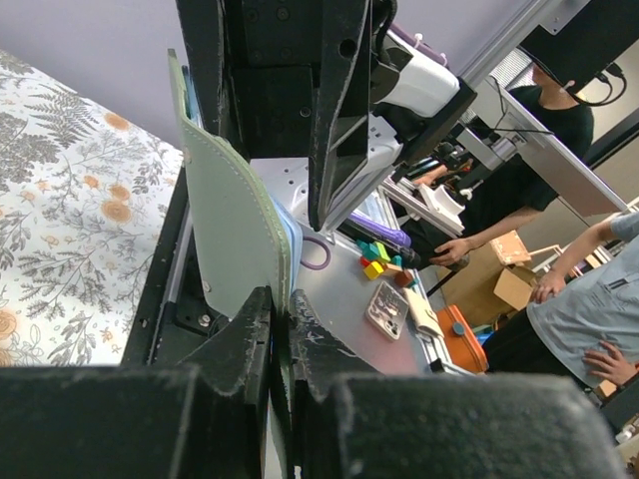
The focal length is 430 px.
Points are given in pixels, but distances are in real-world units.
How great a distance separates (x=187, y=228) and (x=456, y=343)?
44.29 inches

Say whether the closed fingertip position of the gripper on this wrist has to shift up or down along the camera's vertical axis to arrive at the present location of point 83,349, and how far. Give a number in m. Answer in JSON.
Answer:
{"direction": "down", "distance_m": 0.087}

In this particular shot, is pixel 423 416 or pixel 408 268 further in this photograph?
pixel 408 268

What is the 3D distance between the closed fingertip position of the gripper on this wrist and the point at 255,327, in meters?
0.046

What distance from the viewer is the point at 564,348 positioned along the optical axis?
144.3cm

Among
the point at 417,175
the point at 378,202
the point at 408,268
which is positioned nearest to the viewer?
the point at 408,268

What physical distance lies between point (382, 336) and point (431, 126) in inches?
15.21

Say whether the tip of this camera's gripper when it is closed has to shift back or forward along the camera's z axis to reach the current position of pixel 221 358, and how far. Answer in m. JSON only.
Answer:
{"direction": "back", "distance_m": 0.065}

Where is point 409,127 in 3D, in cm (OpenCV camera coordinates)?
(11.2, -14.1, 55.0)

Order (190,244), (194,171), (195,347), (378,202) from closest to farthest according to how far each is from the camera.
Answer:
(194,171), (195,347), (190,244), (378,202)

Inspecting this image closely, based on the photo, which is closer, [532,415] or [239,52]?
[532,415]

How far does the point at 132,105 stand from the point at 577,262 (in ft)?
5.082

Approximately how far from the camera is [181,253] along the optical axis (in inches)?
22.50

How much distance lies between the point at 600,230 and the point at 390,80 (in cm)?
150.1

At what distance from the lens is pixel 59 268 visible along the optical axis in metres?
0.436

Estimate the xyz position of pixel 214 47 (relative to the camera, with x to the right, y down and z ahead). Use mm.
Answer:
(-47, -86, 189)

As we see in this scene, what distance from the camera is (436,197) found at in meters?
1.476

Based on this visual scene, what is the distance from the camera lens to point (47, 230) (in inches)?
18.04

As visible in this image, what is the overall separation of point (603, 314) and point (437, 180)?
64.9 centimetres

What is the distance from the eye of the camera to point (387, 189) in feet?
4.446

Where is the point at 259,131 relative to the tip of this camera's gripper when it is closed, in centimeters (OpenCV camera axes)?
(-1.9, -8.0, 8.8)

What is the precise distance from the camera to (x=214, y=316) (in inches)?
20.64

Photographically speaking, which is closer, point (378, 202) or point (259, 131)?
point (259, 131)

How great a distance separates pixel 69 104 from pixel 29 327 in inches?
15.94

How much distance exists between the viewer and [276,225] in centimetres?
12.0

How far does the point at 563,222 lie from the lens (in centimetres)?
423.3

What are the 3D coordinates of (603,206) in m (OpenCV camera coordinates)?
(0.539, -0.064, 0.858)
